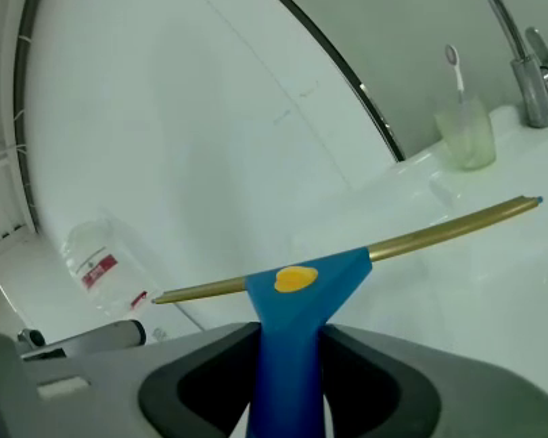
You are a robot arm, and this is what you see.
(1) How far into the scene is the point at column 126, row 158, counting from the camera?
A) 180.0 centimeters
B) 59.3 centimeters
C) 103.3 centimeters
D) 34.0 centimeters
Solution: B)
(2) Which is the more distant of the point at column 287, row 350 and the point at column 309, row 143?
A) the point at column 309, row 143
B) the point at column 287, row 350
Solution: A)
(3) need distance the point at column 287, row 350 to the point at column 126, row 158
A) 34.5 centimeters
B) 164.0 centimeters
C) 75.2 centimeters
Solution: C)
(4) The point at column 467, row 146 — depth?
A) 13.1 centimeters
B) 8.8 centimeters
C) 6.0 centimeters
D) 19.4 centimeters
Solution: D)
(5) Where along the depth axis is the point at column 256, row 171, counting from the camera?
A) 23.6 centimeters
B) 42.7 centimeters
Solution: B)
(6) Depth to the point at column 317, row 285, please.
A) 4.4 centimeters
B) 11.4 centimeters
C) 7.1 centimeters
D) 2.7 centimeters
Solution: B)
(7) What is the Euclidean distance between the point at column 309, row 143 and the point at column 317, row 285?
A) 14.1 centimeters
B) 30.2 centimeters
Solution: B)
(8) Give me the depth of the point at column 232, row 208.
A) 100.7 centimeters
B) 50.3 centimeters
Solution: B)
